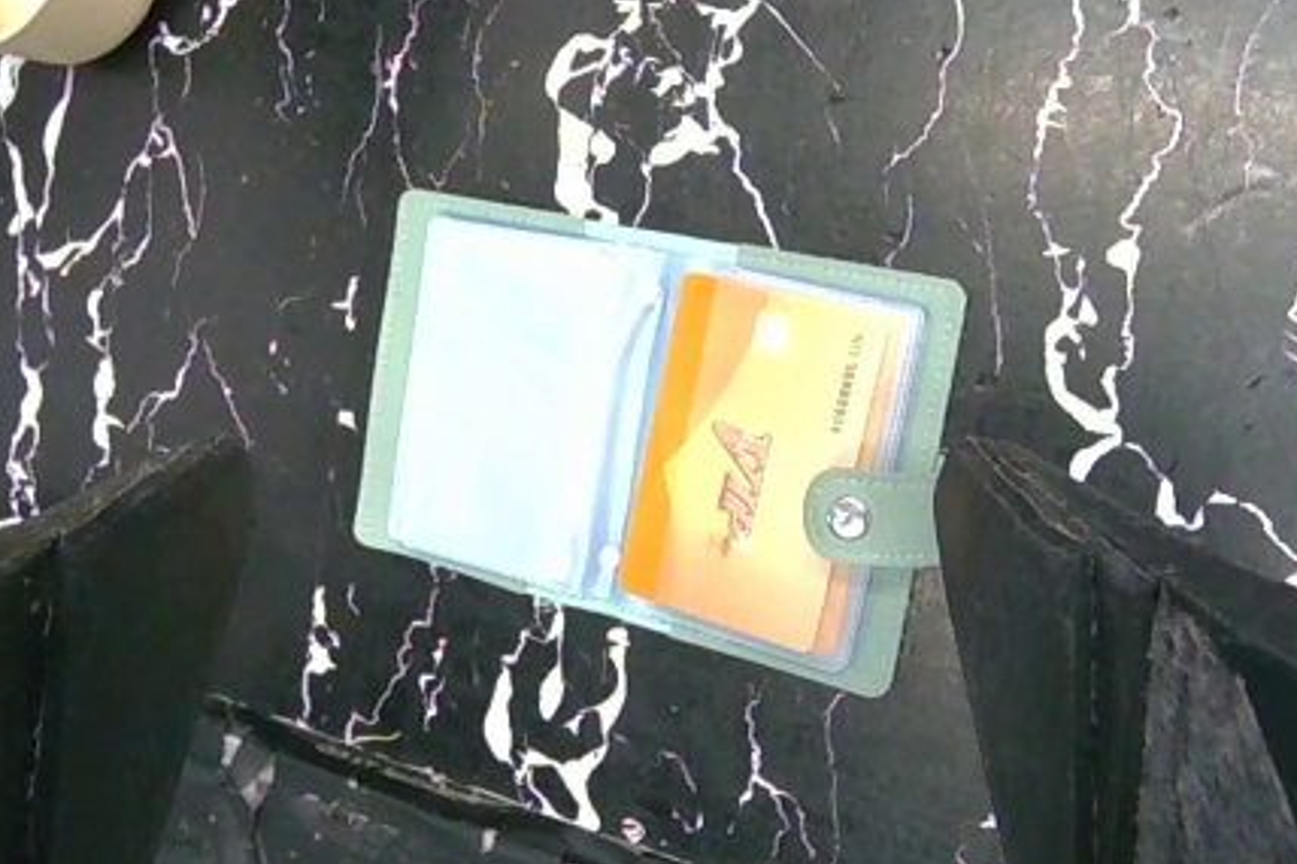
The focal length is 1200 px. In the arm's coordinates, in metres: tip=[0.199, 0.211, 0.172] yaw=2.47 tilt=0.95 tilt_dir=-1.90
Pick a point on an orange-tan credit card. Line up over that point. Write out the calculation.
Orange-tan credit card: at (771, 374)
Going straight down, the gripper lands at: (872, 395)
Error right in the image ~ -0.025 m
Error up in the image ~ 0.004 m
Image right, in the arm's axes = (cos(yaw), sin(yaw)) = (cos(2.47), sin(2.47)) = (-0.783, 0.622)
Image up, in the arm's axes = (-sin(yaw), cos(yaw)) = (-0.622, -0.783)
Move = error right * image right + error up * image up = -0.025 * (-0.783, 0.622) + 0.004 * (-0.622, -0.783) = (0.017, -0.019) m
New position = tip + move = (0.199, 0.211) + (0.017, -0.019) = (0.216, 0.192) m
Distance to move = sqrt(0.017**2 + (-0.019)**2) = 0.025 m
Lined up before the move (within 0.02 m)? 0.025 >= 0.02, so no
